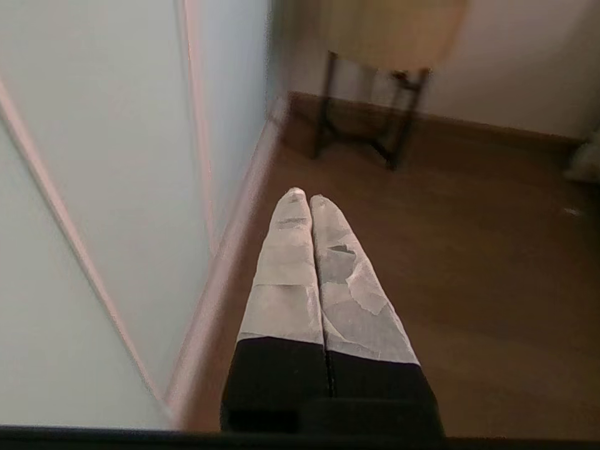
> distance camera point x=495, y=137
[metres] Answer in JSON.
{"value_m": 1.53}
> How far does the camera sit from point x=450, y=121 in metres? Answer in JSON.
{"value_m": 1.51}
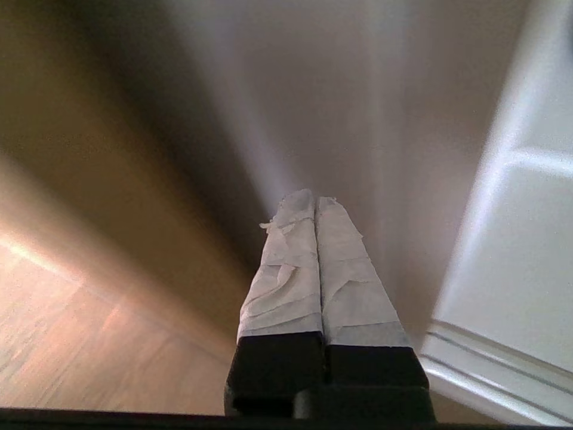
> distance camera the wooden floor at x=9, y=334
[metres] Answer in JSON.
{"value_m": 0.91}
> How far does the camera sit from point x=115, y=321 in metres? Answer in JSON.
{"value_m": 0.87}
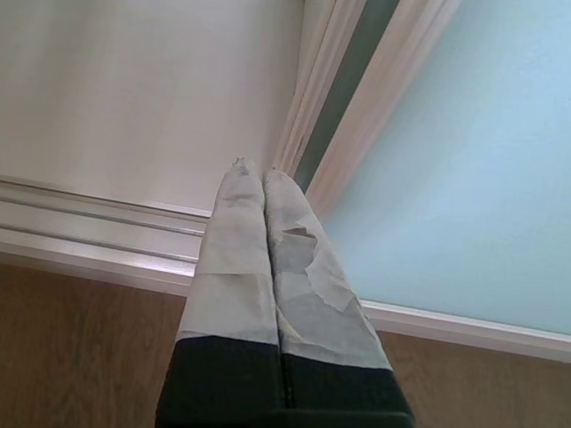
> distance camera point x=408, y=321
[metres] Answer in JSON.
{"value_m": 0.75}
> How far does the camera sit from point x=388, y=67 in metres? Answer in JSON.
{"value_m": 0.29}
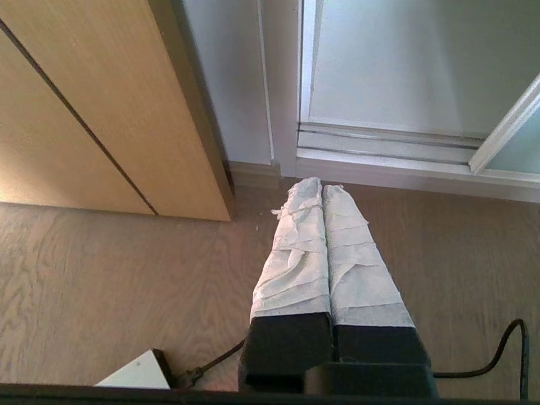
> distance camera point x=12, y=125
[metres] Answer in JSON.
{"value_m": 0.51}
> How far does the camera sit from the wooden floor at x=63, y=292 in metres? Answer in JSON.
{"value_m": 0.71}
